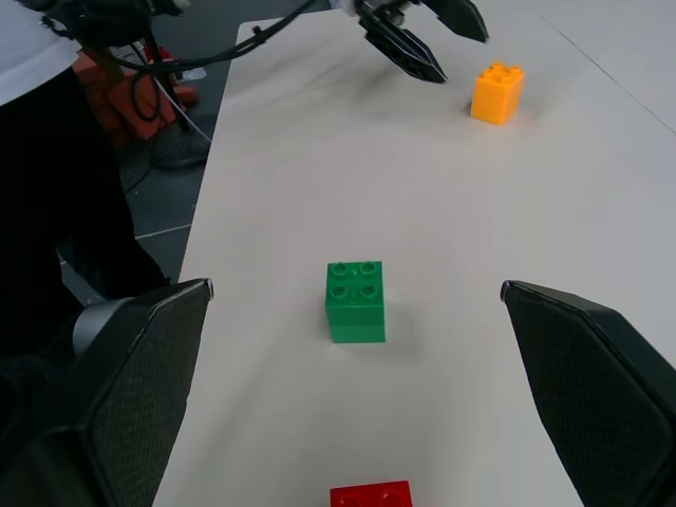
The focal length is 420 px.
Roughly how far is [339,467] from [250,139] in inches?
11.83

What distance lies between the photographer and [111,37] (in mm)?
355

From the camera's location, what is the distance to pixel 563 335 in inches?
2.99

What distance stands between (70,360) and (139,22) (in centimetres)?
29.5

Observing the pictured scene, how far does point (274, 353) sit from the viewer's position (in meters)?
0.235

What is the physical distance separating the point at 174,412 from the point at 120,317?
22mm

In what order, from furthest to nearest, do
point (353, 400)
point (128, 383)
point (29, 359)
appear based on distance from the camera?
point (29, 359) → point (353, 400) → point (128, 383)

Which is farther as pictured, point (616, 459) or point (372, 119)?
point (372, 119)

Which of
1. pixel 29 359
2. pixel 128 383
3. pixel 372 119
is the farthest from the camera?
pixel 372 119

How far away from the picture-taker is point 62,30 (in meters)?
0.358

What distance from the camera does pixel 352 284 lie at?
21.0 centimetres

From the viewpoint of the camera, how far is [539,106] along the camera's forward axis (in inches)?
14.79

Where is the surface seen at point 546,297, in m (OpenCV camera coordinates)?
(0.043, 0.009, 0.084)

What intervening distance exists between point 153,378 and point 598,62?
0.506 meters

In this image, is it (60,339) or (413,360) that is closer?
(413,360)

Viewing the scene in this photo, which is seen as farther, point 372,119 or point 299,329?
point 372,119

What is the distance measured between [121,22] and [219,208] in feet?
0.600

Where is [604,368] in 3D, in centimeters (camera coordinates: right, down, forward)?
(4.3, 1.8, 6.5)

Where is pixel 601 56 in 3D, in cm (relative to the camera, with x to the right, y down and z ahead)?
(27.8, -20.2, 42.4)

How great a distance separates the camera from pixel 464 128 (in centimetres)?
36.5

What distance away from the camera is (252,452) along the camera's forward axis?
19.8cm

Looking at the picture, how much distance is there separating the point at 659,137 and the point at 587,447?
35.6 cm

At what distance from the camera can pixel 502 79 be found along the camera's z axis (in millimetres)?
346
